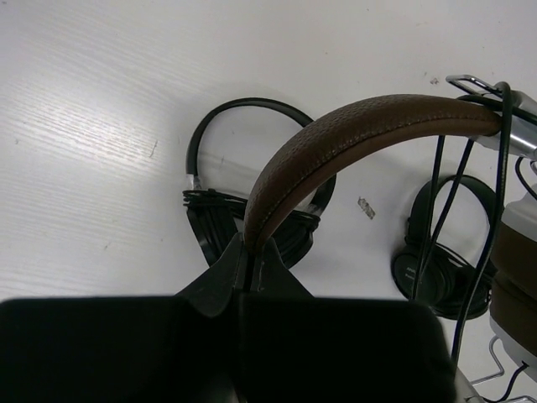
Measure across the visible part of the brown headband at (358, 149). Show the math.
True size: about 8.2 cm
Endpoints: (246, 206), (457, 100)
Size in pixels = sqrt((457 - 246)^2 + (206 - 100)^2) = 236 px
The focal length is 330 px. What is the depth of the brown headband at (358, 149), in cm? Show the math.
Depth = focal length * true size / size in pixels = 330 * 8.2 / 236 = 11.5 cm
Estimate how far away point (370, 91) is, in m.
0.358
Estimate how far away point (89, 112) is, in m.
0.286
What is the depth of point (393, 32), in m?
0.353
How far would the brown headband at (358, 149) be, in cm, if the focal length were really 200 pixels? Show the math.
Depth = focal length * true size / size in pixels = 200 * 8.2 / 236 = 6.9 cm
